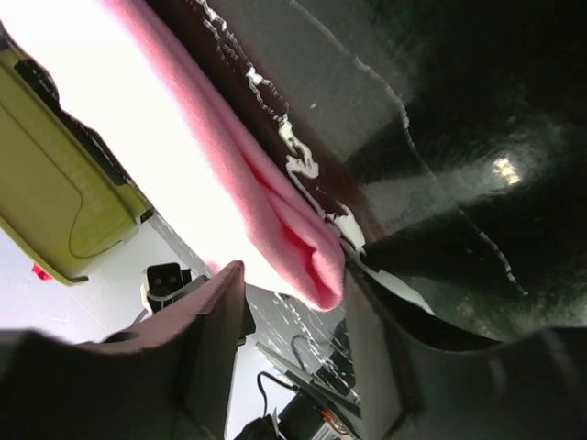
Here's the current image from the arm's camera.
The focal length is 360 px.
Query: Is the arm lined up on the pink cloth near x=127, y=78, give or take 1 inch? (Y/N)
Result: N.
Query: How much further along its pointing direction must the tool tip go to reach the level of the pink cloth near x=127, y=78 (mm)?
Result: About 51 millimeters.
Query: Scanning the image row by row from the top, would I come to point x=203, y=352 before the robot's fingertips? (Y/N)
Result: N.
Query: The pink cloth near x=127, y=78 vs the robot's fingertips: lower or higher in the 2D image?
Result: Higher.
